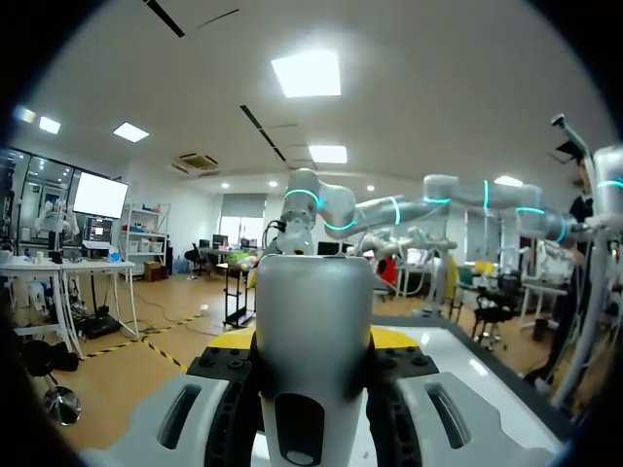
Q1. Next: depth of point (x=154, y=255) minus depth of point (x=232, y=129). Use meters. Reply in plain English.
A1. Point (x=154, y=255) is farther by 1.13 metres.

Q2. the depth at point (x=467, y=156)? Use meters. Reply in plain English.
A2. I'd say 2.45 metres.

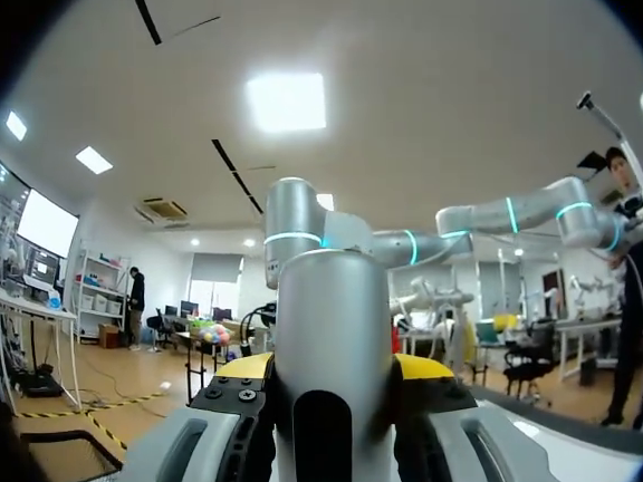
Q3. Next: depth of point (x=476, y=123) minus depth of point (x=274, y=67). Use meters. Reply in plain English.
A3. Point (x=476, y=123) is farther by 0.25 metres.

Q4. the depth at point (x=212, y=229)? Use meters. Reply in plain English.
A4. I'd say 4.18 metres.

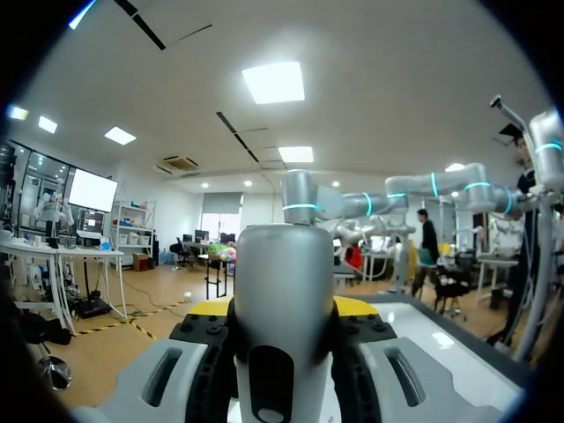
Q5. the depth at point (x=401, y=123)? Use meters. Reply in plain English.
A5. I'd say 2.06 metres.

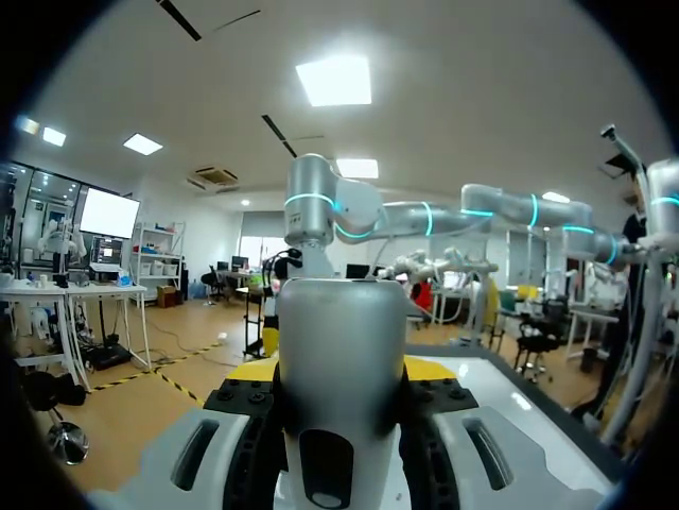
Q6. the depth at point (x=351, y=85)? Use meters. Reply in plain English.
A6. I'd say 1.49 metres.

